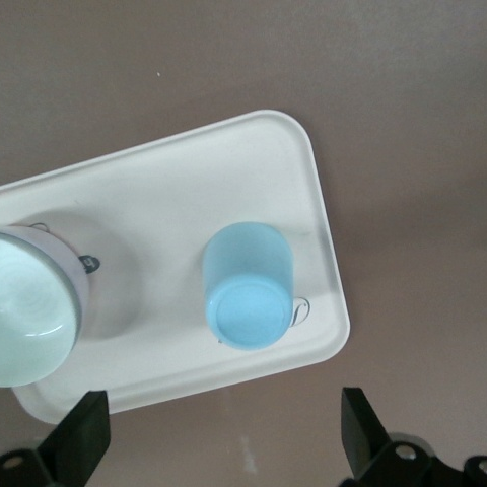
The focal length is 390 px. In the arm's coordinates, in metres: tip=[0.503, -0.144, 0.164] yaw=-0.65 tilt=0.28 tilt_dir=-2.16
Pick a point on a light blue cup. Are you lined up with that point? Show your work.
Light blue cup: pixel (247, 256)
Going straight down, the gripper lands at: (232, 298)
Offset right in the picture ≈ 0.010 m
Offset up in the picture ≈ 0.015 m
Picture right, in the arm's axes = (cos(yaw), sin(yaw)) = (cos(-0.65), sin(-0.65)) = (0.796, -0.605)
Picture up, in the arm's axes = (-sin(yaw), cos(yaw)) = (0.605, 0.796)
Move = offset right * picture right + offset up * picture up = 0.010 * (0.796, -0.605) + 0.015 * (0.605, 0.796) = (0.017, 0.006) m
New position = tip + move = (0.503, -0.144) + (0.017, 0.006) = (0.520, -0.138) m
Length of the move = sqrt(0.017^2 + 0.006^2) = 0.018 m
Lined up (within 0.02 m)? 0.018 < 0.02, so yes
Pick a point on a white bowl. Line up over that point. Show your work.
White bowl: pixel (6, 288)
Going straight down, the gripper lands at: (232, 298)
Offset right in the picture ≈ -0.183 m
Offset up in the picture ≈ -0.022 m, after correcting for the viewing angle (in raw pixels, the point is above the landing spot)
Picture right, in the arm's axes = (cos(yaw), sin(yaw)) = (cos(-0.65), sin(-0.65)) = (0.796, -0.605)
Picture up, in the arm's axes = (-sin(yaw), cos(yaw)) = (0.605, 0.796)
Move = offset right * picture right + offset up * picture up = -0.183 * (0.796, -0.605) + (-0.022) * (0.605, 0.796) = (-0.159, 0.093) m
New position = tip + move = (0.503, -0.144) + (-0.159, 0.093) = (0.344, -0.051) m
Length of the move = sqrt((-0.159)^2 + 0.093^2) = 0.184 m
Lined up already (within 0.02 m)? 0.184 >= 0.02, so no
